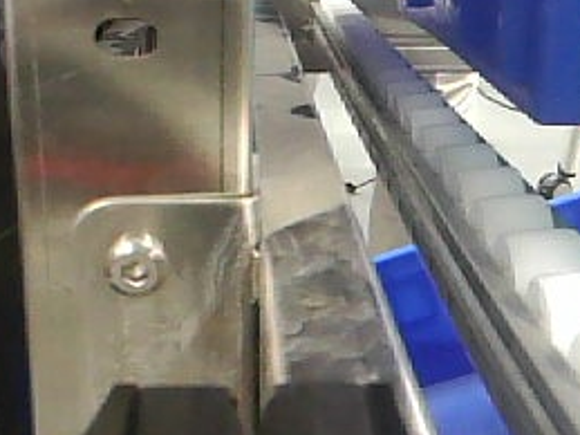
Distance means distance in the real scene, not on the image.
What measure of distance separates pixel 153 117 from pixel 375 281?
59 mm

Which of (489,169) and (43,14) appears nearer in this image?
(43,14)

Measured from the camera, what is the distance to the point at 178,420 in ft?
0.346

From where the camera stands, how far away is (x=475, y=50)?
58.0cm

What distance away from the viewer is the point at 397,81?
2.031ft

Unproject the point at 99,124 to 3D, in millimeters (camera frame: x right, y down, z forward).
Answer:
(-41, -20, 233)

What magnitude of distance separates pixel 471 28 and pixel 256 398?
0.372 metres

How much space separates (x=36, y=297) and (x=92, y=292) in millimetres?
13

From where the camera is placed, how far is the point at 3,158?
0.798 ft

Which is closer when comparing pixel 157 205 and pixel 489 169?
pixel 157 205

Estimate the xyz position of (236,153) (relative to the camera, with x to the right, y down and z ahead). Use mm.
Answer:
(-12, -14, 241)

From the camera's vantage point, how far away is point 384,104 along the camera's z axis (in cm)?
59.5

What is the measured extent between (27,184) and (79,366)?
0.146 feet

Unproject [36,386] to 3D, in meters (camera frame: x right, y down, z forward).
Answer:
(-0.058, 0.038, 0.252)

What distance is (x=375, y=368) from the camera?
0.648ft

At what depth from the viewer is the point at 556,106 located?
1.584 ft

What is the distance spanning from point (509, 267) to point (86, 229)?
6.63 inches

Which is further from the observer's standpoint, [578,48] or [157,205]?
[578,48]

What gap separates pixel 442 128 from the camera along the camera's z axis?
0.517m

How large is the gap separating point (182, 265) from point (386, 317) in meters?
0.055

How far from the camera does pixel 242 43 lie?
0.754 ft
